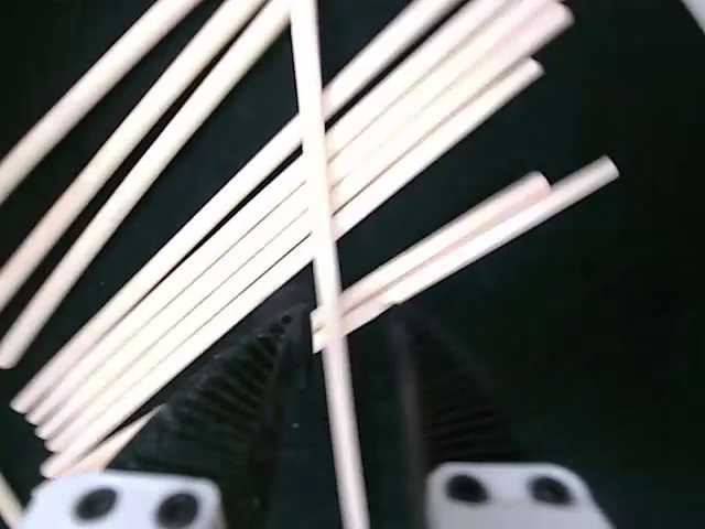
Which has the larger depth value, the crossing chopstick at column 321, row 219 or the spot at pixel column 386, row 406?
the spot at pixel column 386, row 406
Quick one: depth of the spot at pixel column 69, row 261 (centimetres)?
approx. 14 centimetres
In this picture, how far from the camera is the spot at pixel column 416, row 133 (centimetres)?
approx. 13 centimetres
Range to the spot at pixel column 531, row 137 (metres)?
approx. 0.13 metres
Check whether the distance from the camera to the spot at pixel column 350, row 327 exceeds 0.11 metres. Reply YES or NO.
YES
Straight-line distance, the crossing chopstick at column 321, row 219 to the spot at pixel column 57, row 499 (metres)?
approx. 0.09 metres
